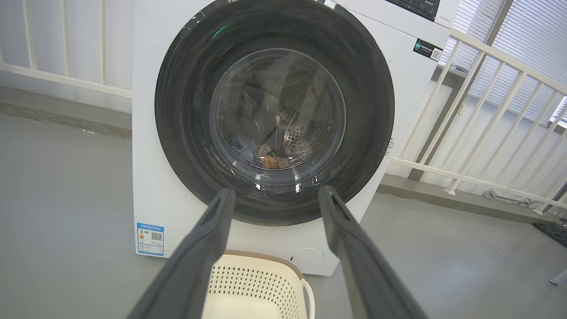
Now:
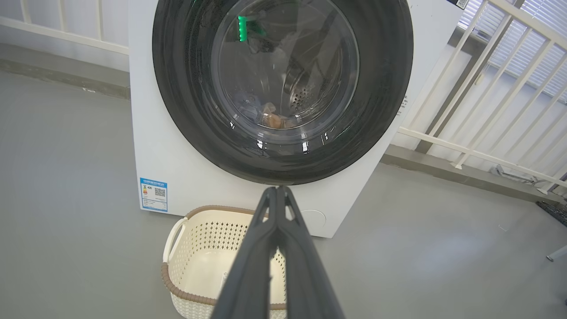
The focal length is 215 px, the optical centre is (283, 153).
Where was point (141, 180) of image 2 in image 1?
[138, 224]
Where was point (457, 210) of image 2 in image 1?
[455, 238]
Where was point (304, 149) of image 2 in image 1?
[297, 190]
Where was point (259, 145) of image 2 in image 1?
[258, 188]
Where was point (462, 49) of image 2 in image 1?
[443, 83]
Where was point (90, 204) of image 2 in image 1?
[86, 250]
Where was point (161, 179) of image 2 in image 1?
[158, 224]
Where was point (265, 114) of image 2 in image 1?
[261, 157]
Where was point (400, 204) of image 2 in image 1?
[398, 235]
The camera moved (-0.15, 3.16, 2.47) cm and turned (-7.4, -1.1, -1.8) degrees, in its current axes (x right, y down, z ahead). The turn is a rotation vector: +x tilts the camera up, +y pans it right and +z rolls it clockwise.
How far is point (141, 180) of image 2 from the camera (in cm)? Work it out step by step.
In image 1: (138, 224)
Lens distortion: small
With the camera's turn undone = (138, 224) rotated by (7.4, 1.1, 1.8) degrees = (147, 189)
Disparity in y = 189 - 180 = 9 px, too small to triangulate
Depth ≈ 50.3 cm
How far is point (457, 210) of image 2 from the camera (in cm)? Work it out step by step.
In image 1: (455, 238)
Lens distortion: too large to triangulate
Depth ≈ 110.6 cm
